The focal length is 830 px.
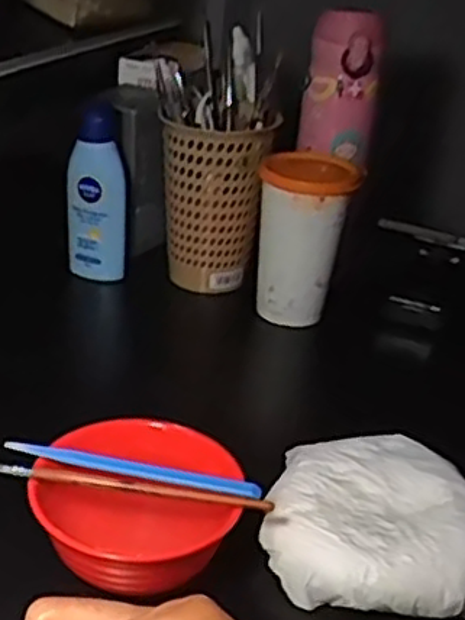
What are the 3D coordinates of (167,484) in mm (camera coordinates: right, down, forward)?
(-33, 90, 421)

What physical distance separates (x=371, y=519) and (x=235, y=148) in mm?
339

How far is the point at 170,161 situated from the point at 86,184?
75mm

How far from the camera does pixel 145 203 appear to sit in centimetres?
76.8

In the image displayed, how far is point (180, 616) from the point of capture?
243mm

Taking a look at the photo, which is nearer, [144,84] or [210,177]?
[210,177]

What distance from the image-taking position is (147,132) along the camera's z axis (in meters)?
0.733

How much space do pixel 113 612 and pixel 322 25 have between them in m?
0.537

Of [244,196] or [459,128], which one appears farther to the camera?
[459,128]

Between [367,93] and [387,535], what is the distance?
15.36 inches

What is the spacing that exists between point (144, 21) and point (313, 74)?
8.16 inches

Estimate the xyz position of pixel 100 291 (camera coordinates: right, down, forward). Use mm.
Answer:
(-118, -16, 742)

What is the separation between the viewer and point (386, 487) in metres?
0.460

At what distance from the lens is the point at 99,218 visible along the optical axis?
709mm

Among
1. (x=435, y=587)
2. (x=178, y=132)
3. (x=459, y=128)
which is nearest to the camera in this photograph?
(x=435, y=587)

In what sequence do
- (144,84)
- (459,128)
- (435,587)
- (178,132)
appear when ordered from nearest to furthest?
(435,587)
(178,132)
(144,84)
(459,128)

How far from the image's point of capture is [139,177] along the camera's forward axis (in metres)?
0.765

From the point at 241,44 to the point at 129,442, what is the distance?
1.466 ft

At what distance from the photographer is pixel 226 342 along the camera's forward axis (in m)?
0.713

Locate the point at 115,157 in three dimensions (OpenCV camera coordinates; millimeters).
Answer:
(-96, -123, 689)

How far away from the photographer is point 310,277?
0.667 metres

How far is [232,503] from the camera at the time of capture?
0.414m

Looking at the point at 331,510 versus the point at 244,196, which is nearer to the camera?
the point at 331,510
